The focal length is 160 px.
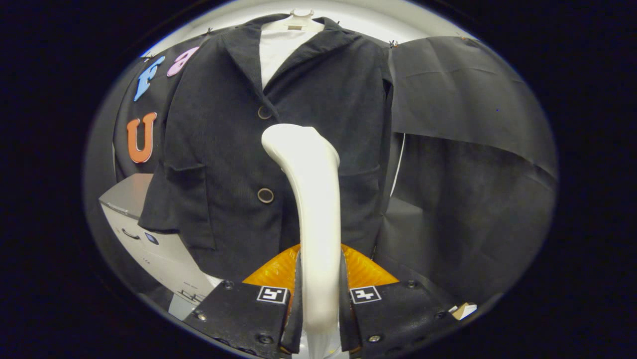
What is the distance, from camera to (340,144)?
0.727 feet

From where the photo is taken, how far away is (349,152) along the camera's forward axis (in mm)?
228

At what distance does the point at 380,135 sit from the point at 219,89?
0.868 feet

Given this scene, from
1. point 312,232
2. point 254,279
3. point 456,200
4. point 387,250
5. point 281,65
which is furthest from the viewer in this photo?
point 387,250

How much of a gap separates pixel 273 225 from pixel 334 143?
15.9 cm

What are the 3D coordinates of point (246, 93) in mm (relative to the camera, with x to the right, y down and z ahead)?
(-96, -128, 155)

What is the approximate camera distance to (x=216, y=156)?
16.9cm

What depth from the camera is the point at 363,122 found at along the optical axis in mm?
225

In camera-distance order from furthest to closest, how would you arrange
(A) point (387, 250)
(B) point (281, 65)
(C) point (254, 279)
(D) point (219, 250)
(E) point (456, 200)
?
(A) point (387, 250)
(E) point (456, 200)
(D) point (219, 250)
(B) point (281, 65)
(C) point (254, 279)

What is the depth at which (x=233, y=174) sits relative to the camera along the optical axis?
0.183 meters

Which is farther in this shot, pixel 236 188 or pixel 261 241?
pixel 261 241

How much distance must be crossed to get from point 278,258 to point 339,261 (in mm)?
46

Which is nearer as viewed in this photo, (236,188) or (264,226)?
(236,188)

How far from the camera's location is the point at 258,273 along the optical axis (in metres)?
0.082

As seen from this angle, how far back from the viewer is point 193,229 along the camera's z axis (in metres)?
0.175

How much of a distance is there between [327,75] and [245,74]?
0.405 feet

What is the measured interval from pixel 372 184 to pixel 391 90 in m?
0.219

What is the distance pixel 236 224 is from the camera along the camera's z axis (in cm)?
19.8

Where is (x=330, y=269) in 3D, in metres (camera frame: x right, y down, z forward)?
(0.005, 0.070, 0.096)

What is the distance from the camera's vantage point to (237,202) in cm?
19.3

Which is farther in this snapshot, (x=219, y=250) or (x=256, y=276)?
(x=219, y=250)

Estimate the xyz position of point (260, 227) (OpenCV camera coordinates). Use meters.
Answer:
(-0.090, 0.076, 0.211)

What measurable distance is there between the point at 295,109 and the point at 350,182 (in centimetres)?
14.2
